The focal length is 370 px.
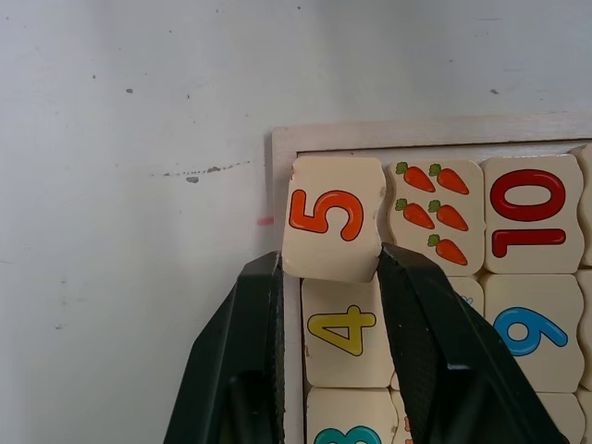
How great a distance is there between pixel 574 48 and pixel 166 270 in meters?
0.15

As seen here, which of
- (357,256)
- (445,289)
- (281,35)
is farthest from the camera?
(281,35)

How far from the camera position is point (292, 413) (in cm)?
11.7

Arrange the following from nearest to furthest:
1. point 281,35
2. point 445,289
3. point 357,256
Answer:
point 445,289 < point 357,256 < point 281,35

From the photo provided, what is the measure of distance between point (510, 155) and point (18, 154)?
0.17m

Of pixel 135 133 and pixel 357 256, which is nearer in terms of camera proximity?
pixel 357 256

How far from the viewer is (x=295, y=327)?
11.7 centimetres

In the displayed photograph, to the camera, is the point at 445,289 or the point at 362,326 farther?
the point at 362,326

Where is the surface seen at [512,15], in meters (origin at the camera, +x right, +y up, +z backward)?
(0.068, 0.065, -0.112)

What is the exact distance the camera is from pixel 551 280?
0.350ft

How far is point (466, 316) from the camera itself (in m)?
0.07

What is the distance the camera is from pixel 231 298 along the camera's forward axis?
0.245 ft

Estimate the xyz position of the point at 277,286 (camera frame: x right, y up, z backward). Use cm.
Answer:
(-0.4, -1.4, -8.0)

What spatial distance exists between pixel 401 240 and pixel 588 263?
55 millimetres

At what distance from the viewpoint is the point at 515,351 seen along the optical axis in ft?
0.35

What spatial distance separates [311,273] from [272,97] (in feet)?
0.20

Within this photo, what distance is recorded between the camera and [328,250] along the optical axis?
0.10 metres

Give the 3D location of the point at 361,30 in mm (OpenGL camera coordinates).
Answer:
(21, 62, -117)

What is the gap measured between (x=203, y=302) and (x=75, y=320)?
0.05 m

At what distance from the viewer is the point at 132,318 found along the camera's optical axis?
126 millimetres

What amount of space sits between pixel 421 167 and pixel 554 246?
4.6cm

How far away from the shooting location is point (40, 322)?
130mm

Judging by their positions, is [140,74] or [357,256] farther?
[140,74]
